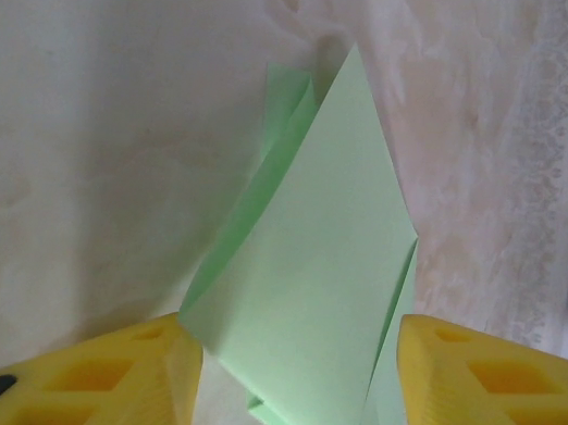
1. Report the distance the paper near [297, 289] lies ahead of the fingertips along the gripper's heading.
0.022 m
